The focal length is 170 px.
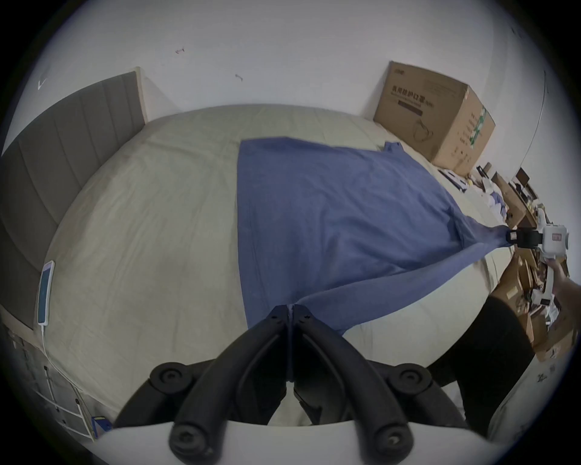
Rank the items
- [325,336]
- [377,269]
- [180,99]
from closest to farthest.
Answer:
[325,336], [377,269], [180,99]

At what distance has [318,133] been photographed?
526 mm

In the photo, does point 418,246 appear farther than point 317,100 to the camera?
No

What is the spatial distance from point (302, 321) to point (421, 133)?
3.471 ft

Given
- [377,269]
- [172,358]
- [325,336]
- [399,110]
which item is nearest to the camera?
[325,336]

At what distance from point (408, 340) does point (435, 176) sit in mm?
673

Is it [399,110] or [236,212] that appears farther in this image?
[399,110]

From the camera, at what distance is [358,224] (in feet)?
0.850

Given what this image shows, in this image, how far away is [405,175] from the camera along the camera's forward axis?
399 mm

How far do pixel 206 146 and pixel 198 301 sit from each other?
1.325 ft

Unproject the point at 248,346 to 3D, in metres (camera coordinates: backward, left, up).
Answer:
(-0.064, 0.019, -0.050)

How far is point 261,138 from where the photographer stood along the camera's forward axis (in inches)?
16.75

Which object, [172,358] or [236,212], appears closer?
[172,358]

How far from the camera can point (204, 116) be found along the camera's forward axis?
59.9 centimetres

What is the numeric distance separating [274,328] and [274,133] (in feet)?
1.750

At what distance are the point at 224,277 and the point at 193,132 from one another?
1.762 ft

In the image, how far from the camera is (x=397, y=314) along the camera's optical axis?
0.593ft

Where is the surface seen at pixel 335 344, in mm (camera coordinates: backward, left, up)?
(-65, -20, -50)

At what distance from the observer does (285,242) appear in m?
0.227

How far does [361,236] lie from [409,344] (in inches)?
6.75

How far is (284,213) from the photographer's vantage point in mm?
260

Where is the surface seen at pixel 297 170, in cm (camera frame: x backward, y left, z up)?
(-33.5, -1.3, 12.7)

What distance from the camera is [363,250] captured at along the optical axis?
23.1cm
